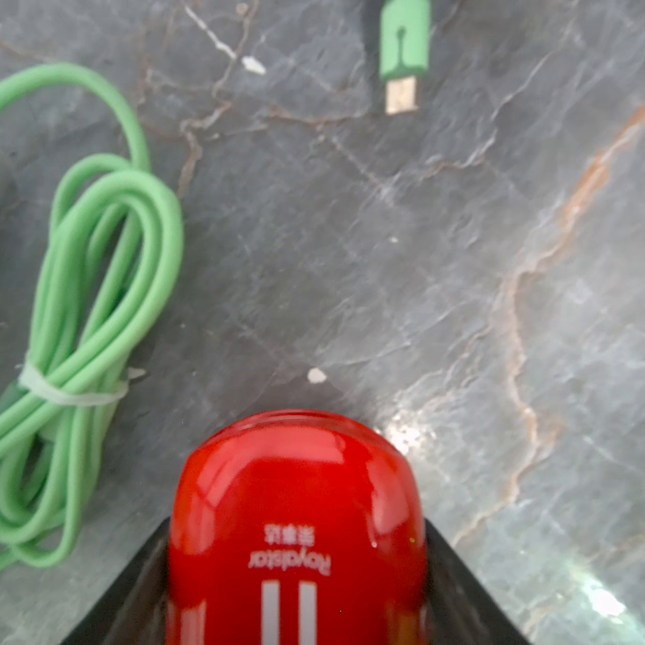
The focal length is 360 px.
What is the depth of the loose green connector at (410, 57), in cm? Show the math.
Actual size ≈ 1.2 cm
Endpoints: (379, 57), (429, 57)
Apparent size = 429 - 379 = 50 px
Distance from the camera = focal length * actual size / apparent size = 360 * 1.2 / 50 = 8.6 cm
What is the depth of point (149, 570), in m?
0.068
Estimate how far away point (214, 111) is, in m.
0.094
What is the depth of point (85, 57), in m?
0.092
